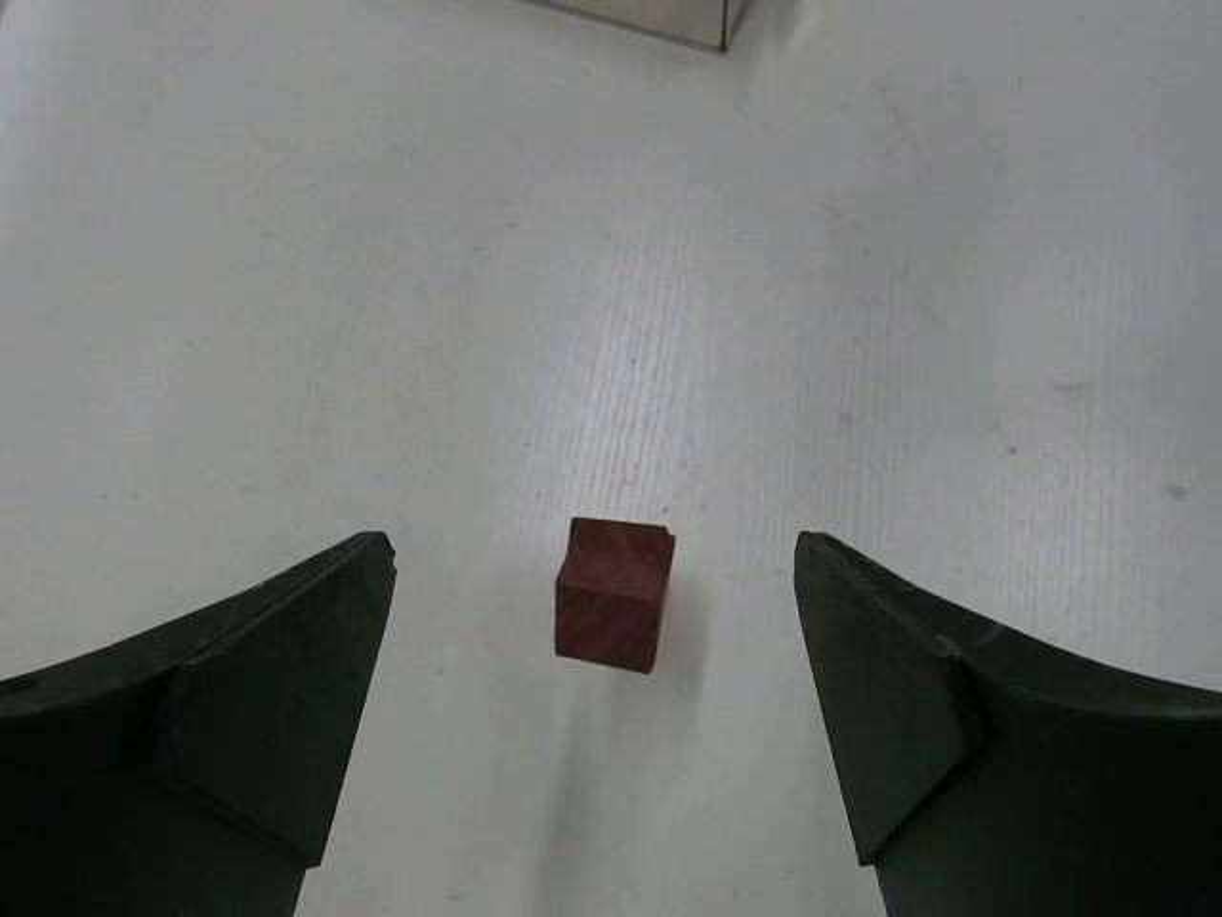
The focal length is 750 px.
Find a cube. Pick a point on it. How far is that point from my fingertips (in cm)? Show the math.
Where the fingertips would meet: pixel (587, 550), depth ~ 14.9 cm
Cube: pixel (617, 591), depth ~ 20.3 cm
Ahead = object depth - fingertip depth = 20.3 - 14.9 = 5.4 cm
Right of the fingertips ~ 0.6 cm
Down from the fingertips ~ 1.7 cm
Distance = sqrt(ahead**2 + right**2 + down**2) = sqrt(5.4**2 + 0.6**2 + 1.7**2) = 5.7 cm
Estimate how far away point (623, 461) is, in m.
0.304
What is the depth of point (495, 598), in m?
0.297
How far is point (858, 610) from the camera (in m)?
0.111
